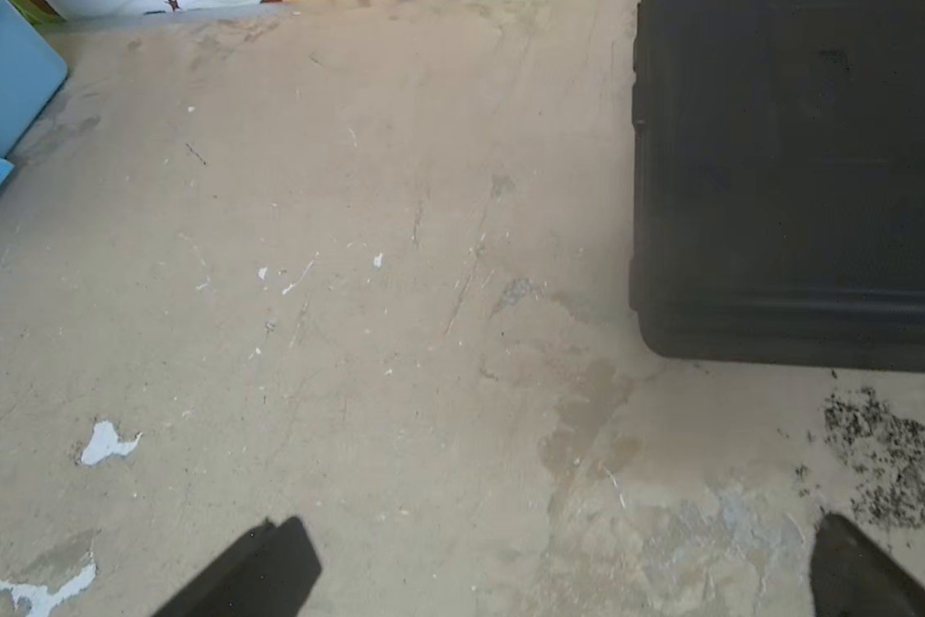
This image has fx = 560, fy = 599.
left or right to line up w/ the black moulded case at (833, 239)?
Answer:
right
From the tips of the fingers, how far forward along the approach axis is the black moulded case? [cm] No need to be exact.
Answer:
Around 15 cm to go.
